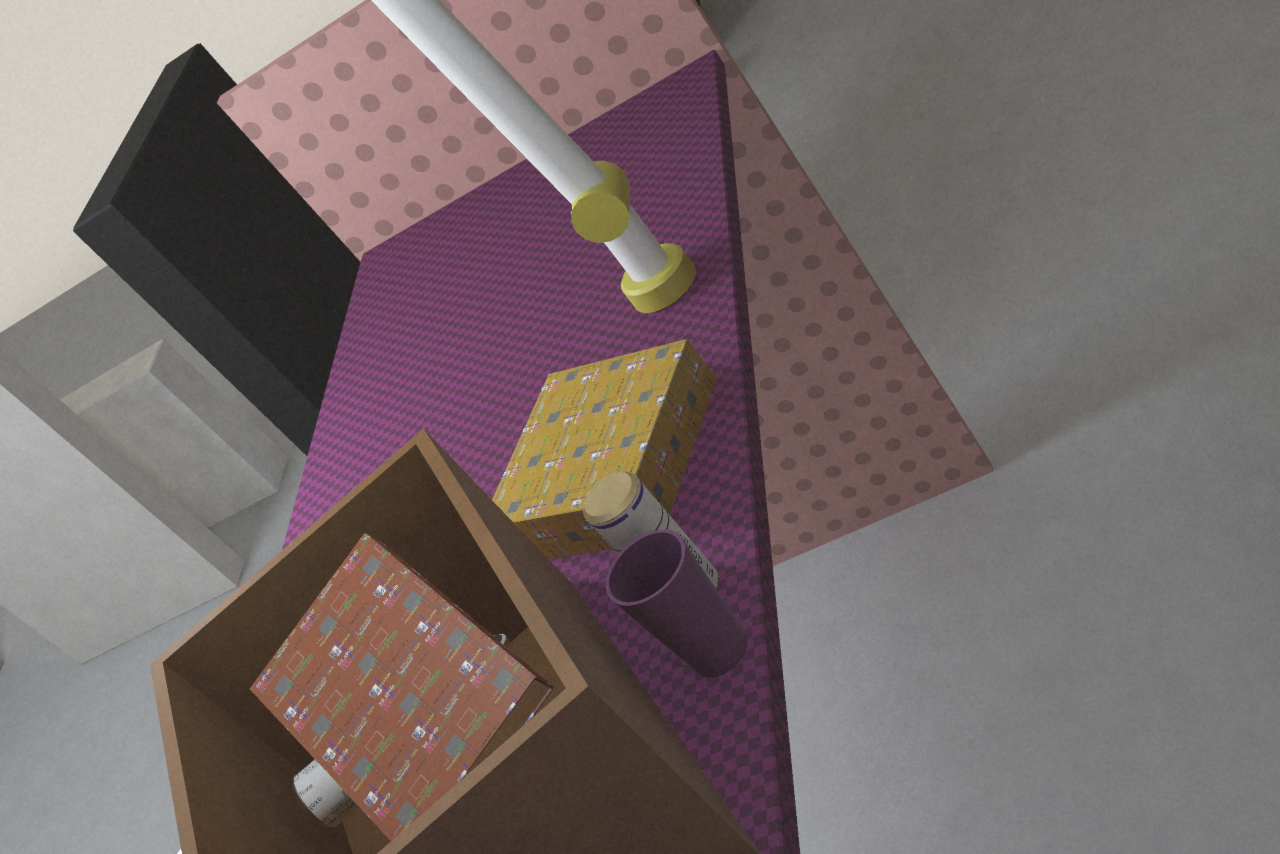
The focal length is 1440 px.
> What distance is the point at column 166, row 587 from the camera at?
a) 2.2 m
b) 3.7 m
b) 3.7 m
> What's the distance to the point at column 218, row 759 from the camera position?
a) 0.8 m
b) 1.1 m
b) 1.1 m
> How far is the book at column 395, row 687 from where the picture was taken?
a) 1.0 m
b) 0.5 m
a) 1.0 m
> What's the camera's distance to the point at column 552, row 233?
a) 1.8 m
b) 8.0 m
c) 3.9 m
a) 1.8 m
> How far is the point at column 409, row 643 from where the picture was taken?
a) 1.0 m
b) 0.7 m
a) 1.0 m
